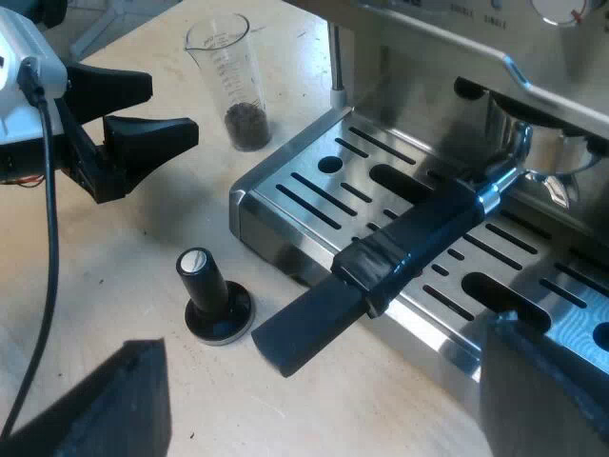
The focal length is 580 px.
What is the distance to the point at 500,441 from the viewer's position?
104mm

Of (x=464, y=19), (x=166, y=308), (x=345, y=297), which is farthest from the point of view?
(x=166, y=308)

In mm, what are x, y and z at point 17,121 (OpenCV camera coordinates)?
(-186, -75, 370)

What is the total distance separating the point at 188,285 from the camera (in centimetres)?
38.5

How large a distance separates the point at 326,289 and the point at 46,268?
336mm

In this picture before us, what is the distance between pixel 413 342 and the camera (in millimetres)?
351

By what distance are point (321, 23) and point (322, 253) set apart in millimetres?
371

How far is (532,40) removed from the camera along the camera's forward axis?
17.9 cm

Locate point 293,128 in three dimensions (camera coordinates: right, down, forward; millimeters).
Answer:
(-19, -106, 555)

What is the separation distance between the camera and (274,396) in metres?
0.39

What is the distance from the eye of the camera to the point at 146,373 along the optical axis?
100 millimetres

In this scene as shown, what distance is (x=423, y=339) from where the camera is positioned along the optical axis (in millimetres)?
342

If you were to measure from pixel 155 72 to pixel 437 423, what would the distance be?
48.2cm

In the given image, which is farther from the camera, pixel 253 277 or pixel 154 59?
pixel 154 59

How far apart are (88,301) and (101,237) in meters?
0.07

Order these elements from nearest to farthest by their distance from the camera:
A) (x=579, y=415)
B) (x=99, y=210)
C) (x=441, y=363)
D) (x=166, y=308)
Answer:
1. (x=579, y=415)
2. (x=441, y=363)
3. (x=166, y=308)
4. (x=99, y=210)

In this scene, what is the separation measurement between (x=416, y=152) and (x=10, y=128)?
27.5 cm

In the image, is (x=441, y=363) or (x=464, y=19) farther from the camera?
(x=441, y=363)

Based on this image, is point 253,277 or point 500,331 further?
point 253,277

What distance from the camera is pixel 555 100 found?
187mm

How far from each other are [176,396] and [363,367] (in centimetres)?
12.9

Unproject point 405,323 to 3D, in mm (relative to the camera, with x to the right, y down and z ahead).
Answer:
(56, 50, 350)

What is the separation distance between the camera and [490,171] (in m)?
0.27
